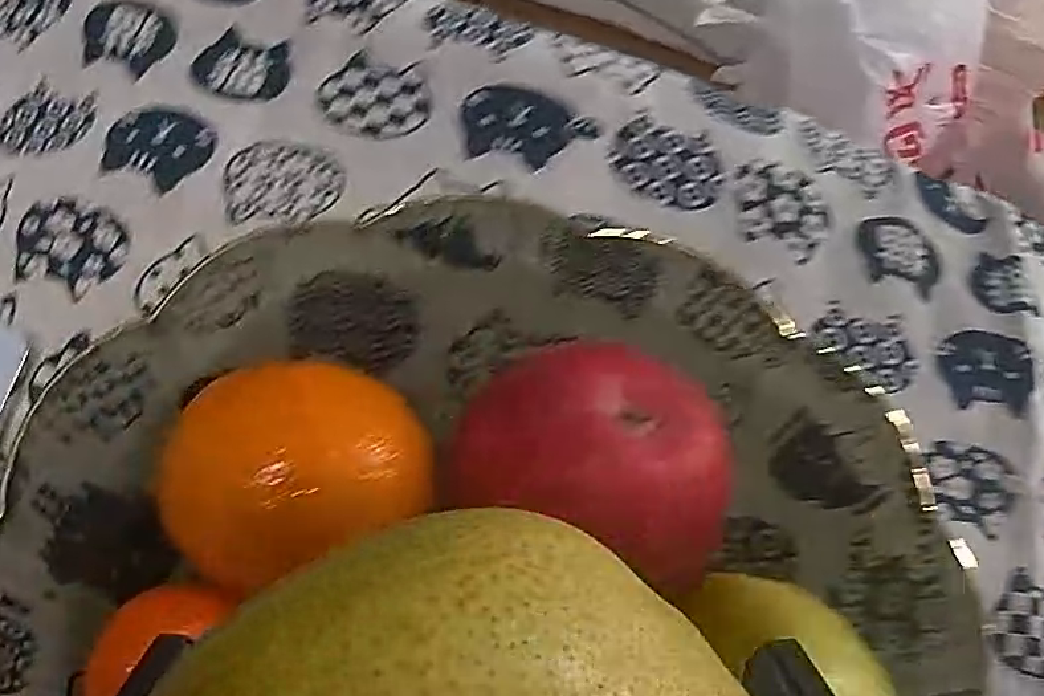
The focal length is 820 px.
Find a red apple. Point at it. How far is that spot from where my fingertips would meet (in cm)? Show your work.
Where the fingertips would meet: pixel (469, 641), depth ≈ 13.1 cm
Red apple: pixel (591, 434), depth ≈ 17.6 cm
Ahead = object depth − fingertip depth = 17.6 − 13.1 = 4.5 cm
Right of the fingertips ≈ 2.6 cm
Down from the fingertips ≈ -3.4 cm
Straight-line distance = √(ahead² + right² + down²) = √(4.5² + 2.6² + (-3.4)²) = 6.2 cm
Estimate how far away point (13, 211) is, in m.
0.245
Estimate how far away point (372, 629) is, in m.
0.082
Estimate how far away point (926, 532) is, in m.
0.190
